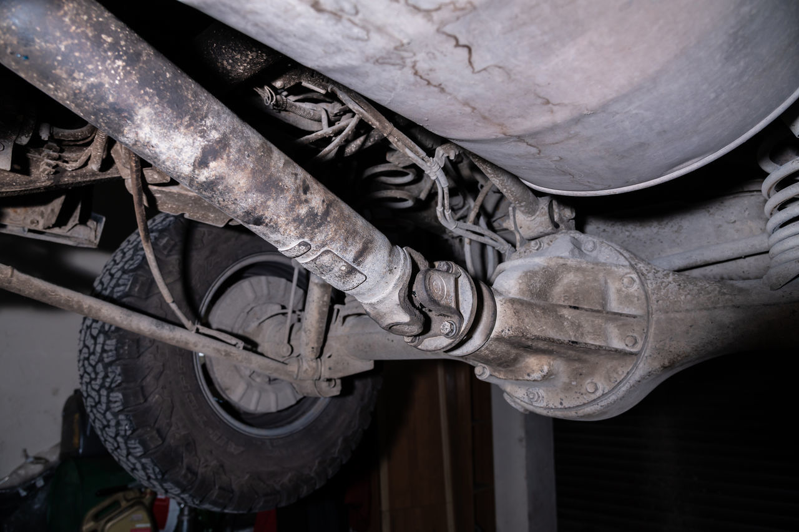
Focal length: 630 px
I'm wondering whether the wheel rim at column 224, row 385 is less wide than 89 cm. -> yes
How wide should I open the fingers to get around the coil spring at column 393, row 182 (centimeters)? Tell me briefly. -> That'd be about 13 cm.
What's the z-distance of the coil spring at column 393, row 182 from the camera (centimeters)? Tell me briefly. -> Estimated at 141 cm.
